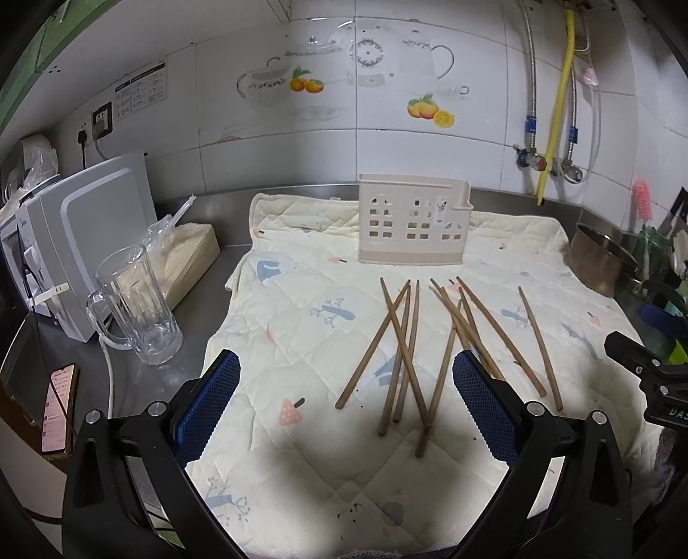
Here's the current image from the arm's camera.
Operator: Which is nearer to the camera, would you say: the spot at pixel (352, 69) or the spot at pixel (216, 248)?
Robot: The spot at pixel (352, 69).
Operator: Which is nearer to the camera, would you say: the spot at pixel (386, 349) or the spot at pixel (148, 160)?
Robot: The spot at pixel (386, 349).
Operator: i need the depth for the spot at pixel (468, 250)
Robot: 19.5 inches.
Operator: Can you estimate how far the spot at pixel (428, 111) is from the spot at pixel (352, 69)?
Robot: 6.6 inches.
Operator: Does the spot at pixel (428, 111) sit beyond the 40 inches mark from the camera? Yes or no?
Robot: No.
Operator: The spot at pixel (531, 152) — depth?
Robot: 16.9 inches.
Operator: Any idea how far the spot at pixel (216, 248) is from the spot at pixel (468, 250)?
Robot: 20.2 inches.
